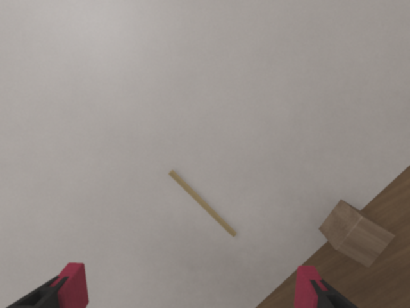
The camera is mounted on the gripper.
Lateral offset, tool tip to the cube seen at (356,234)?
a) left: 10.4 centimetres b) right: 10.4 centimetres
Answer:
b) right: 10.4 centimetres
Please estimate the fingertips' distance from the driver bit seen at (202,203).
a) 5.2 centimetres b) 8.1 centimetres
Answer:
b) 8.1 centimetres
